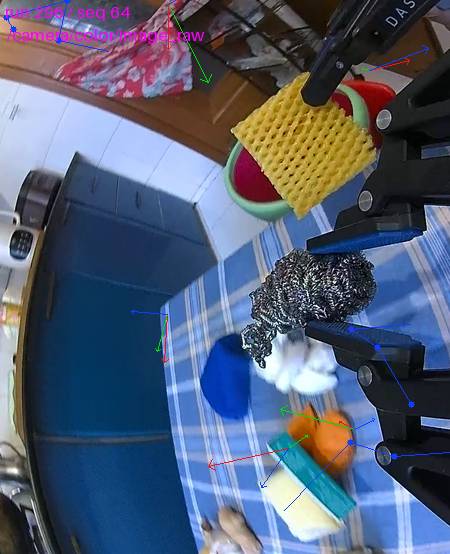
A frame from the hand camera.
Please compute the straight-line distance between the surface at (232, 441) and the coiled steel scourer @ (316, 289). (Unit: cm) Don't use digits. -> twenty-five centimetres
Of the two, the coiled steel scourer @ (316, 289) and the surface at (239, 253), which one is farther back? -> the surface at (239, 253)
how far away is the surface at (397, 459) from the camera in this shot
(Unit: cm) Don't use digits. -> five centimetres
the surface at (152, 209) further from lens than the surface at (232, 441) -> yep
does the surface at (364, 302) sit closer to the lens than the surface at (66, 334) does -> yep
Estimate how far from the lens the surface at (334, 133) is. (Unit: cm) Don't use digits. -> fifteen centimetres
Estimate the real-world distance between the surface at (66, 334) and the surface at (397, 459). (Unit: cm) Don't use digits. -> sixty-nine centimetres
